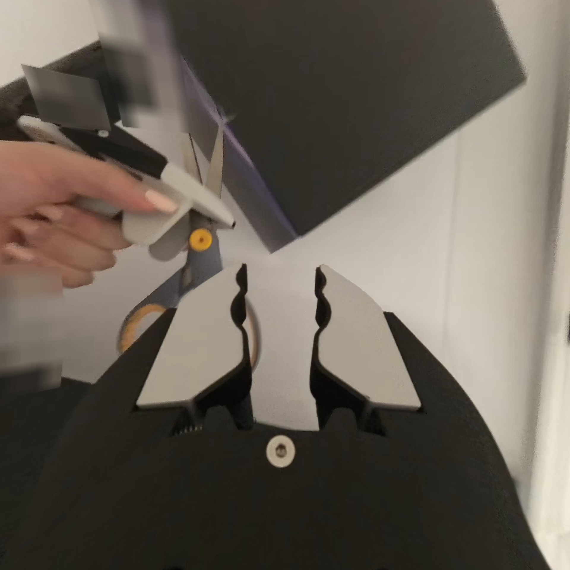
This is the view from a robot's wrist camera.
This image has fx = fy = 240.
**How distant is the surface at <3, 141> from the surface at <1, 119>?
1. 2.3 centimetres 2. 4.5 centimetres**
2

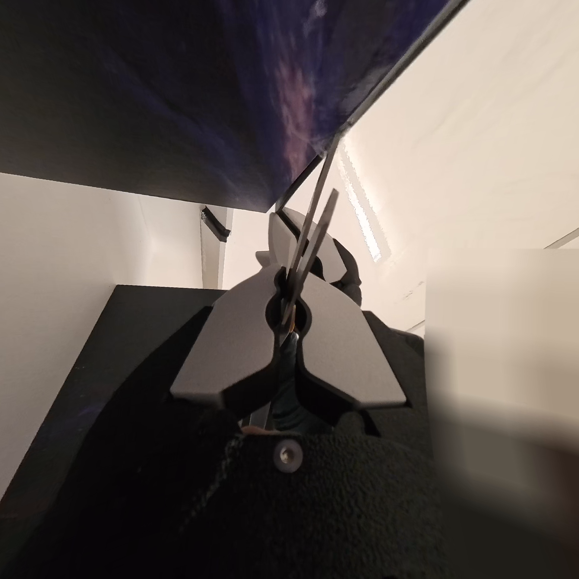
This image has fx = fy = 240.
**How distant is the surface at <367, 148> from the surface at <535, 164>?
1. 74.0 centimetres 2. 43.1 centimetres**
2

